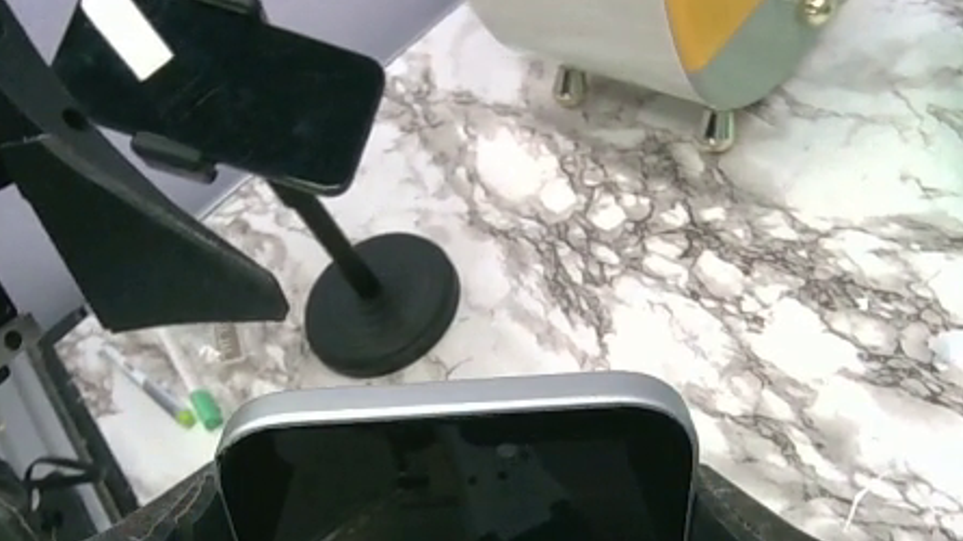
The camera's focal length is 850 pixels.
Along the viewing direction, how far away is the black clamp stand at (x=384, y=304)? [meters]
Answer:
The black clamp stand at (x=384, y=304) sits about 0.565 meters away.
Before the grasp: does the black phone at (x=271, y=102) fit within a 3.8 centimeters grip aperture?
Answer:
No.
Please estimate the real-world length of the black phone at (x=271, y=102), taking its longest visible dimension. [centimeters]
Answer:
I'd put the black phone at (x=271, y=102) at 14.5 centimeters.
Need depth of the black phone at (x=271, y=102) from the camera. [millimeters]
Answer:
I'd say 389 millimeters.
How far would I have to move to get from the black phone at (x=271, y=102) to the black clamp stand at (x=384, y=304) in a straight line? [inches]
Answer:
That's roughly 7.6 inches.
